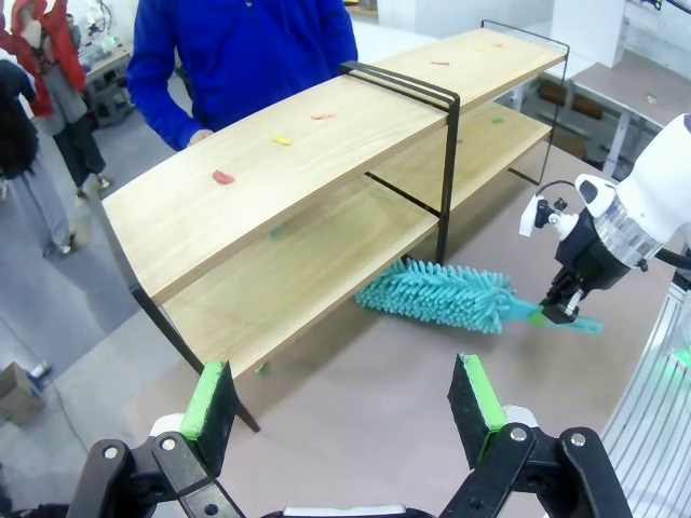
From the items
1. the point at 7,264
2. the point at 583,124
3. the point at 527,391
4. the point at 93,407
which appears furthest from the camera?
the point at 583,124

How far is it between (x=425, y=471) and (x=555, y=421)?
21.6cm

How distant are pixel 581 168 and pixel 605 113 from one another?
2517mm

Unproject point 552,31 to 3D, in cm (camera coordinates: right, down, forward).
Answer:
(118.7, -133.5, 174.2)

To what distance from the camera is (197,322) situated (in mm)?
507

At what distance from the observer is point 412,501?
46.8 centimetres

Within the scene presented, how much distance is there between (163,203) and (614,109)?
350.1cm

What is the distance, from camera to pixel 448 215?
58.5 cm

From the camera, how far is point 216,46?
0.676 meters

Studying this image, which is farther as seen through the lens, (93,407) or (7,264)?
(7,264)

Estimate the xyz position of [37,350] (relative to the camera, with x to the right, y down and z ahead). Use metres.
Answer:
(-1.624, 0.451, 1.577)

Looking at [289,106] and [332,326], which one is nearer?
[289,106]

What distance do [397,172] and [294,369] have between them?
1.250 ft

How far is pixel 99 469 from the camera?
0.246ft

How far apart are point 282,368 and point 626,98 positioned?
184.6cm

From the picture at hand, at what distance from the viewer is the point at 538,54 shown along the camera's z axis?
1.940 ft

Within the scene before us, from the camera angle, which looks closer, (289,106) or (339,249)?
(289,106)

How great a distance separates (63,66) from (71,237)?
111.2 centimetres

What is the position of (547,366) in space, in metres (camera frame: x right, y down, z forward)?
(0.335, 0.168, 0.574)

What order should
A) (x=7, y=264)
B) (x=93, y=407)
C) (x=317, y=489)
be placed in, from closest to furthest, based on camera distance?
(x=317, y=489) < (x=93, y=407) < (x=7, y=264)

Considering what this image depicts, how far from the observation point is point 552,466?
86mm

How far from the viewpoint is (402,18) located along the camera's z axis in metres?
1.787

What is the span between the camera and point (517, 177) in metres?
0.882
